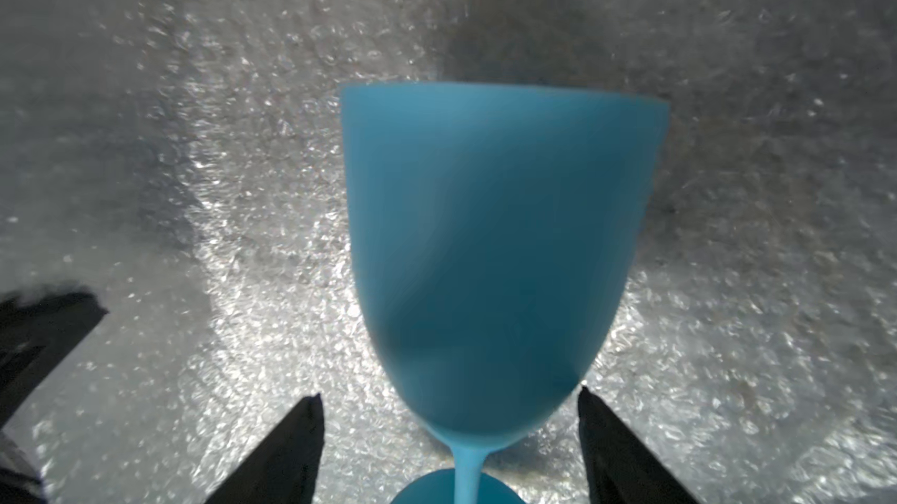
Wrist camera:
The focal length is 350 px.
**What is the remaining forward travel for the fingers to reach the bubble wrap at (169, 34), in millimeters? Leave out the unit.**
126

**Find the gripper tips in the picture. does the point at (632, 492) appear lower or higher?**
lower

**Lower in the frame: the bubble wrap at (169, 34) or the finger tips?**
the finger tips

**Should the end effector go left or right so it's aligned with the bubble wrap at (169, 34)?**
left

